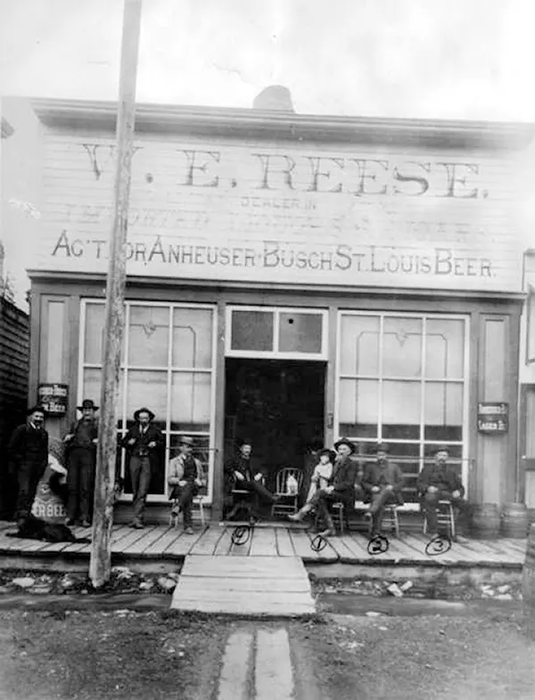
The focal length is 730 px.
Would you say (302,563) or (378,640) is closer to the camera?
(378,640)

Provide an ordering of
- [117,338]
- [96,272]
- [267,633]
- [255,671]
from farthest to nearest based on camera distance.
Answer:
[96,272]
[117,338]
[267,633]
[255,671]

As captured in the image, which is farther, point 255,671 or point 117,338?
point 117,338

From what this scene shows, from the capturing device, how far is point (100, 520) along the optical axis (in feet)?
22.9

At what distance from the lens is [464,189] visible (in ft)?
33.5

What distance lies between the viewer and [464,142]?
33.4 ft

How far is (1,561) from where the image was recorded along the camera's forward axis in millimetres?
7500

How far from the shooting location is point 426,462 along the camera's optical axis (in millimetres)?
9938

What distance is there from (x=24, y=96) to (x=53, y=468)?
16.5 ft

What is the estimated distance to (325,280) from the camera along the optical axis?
1004 cm

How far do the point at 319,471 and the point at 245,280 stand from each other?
275 centimetres

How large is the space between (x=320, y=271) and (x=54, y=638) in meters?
6.09

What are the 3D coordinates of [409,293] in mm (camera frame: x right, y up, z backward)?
(1946, 775, -9984)

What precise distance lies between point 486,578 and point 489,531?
197cm

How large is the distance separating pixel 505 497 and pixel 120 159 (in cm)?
668

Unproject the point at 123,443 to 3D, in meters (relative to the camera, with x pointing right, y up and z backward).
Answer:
(-1.82, -1.19, -9.22)

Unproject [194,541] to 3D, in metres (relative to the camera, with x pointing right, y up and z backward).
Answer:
(-0.84, -2.20, -8.41)

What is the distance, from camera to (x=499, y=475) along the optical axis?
9953 mm

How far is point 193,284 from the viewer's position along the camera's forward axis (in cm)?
991

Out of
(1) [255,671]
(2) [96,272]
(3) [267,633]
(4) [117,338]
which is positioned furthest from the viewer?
(2) [96,272]

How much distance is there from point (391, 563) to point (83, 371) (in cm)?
488

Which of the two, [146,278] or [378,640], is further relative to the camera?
[146,278]

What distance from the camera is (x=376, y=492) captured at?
8.94 meters
